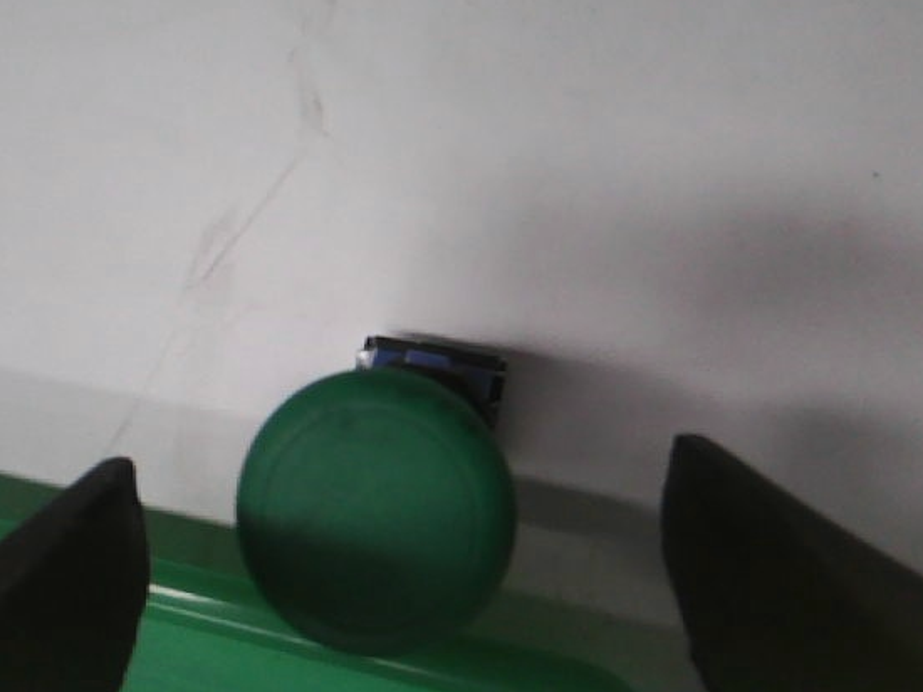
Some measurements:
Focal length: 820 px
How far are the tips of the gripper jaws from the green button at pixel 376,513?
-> 0.6 centimetres
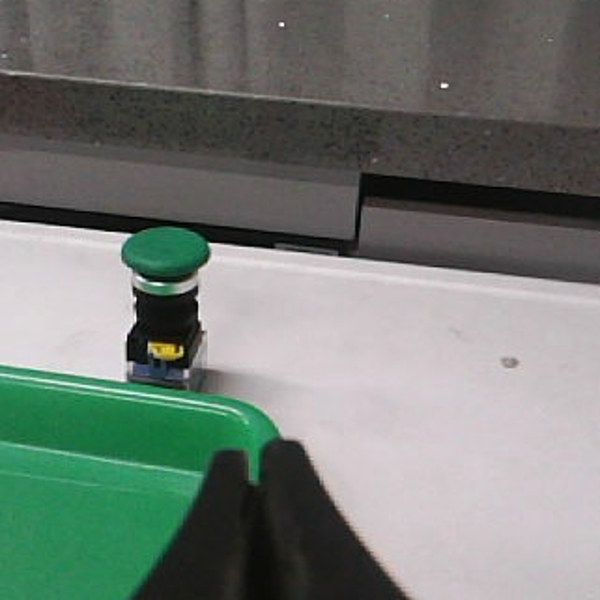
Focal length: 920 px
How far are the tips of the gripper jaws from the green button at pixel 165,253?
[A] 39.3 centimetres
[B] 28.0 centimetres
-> B
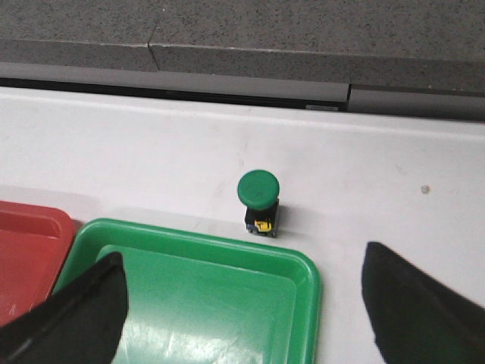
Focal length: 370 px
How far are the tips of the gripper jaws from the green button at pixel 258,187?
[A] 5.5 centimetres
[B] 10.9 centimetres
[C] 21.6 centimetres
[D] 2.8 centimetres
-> C
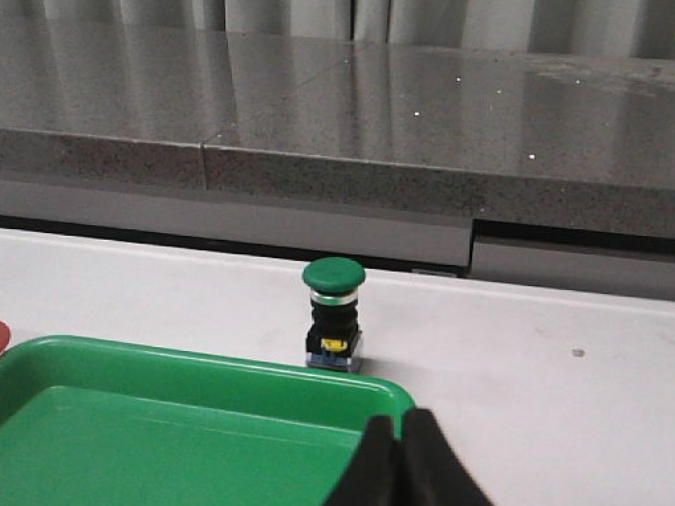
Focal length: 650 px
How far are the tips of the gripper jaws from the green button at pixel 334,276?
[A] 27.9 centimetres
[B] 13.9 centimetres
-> A
